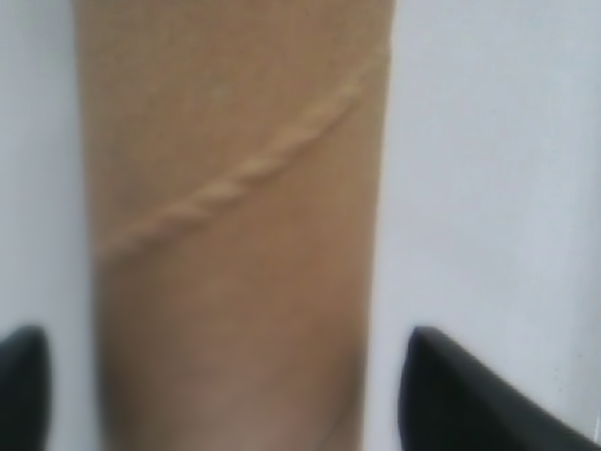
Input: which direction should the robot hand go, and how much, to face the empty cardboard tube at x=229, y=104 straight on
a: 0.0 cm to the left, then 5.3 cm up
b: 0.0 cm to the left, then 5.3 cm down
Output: a
